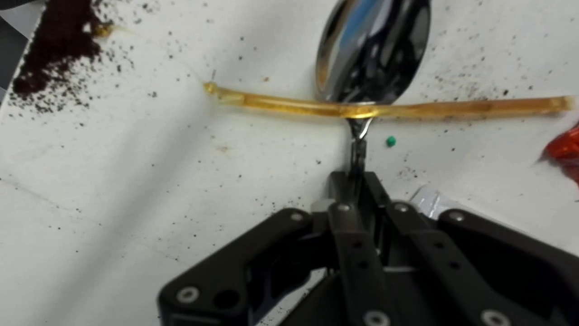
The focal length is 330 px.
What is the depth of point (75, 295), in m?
0.205
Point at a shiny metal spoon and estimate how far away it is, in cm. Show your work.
Location: (374, 37)
Edges: (318, 49), (424, 52)
Size in pixels = √((424 − 318)² + (52 − 49)²) = 106 px
True size ≈ 4.2 cm
Distance from the camera = focal length × true size / size in pixels = 330 × 4.2 / 106 = 13.1 cm
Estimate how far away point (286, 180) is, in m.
0.170
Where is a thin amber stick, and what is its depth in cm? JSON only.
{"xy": [525, 107], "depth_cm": 15.5}
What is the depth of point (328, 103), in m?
0.147
